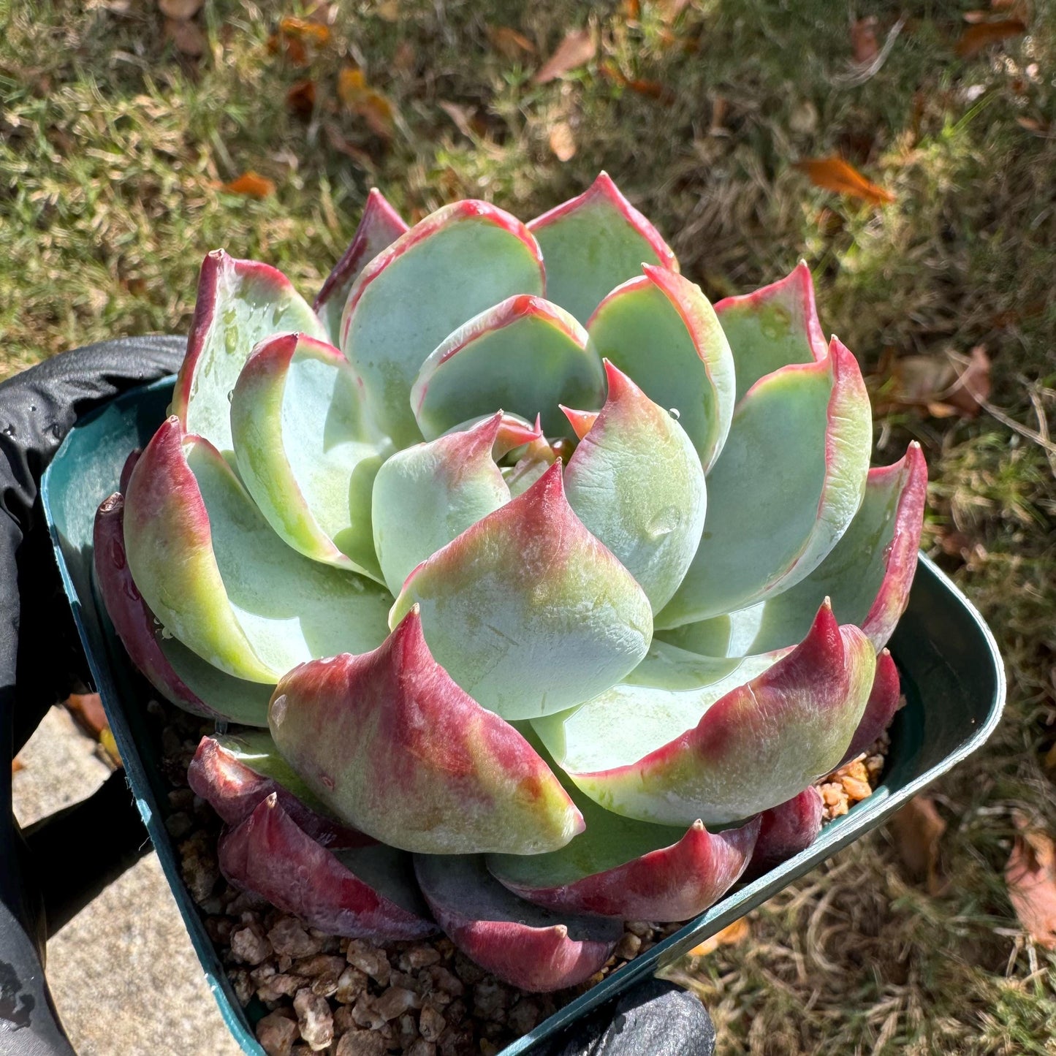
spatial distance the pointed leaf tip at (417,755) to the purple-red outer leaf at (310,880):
0.8 inches.
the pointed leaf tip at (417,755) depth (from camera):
6.3 inches.
